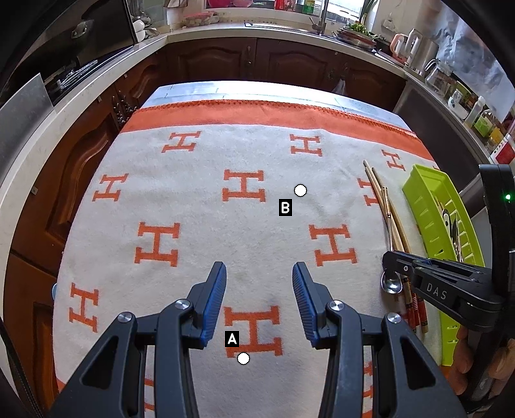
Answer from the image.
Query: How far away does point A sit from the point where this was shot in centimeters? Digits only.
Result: 13.1
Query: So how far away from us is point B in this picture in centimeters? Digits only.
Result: 22.1
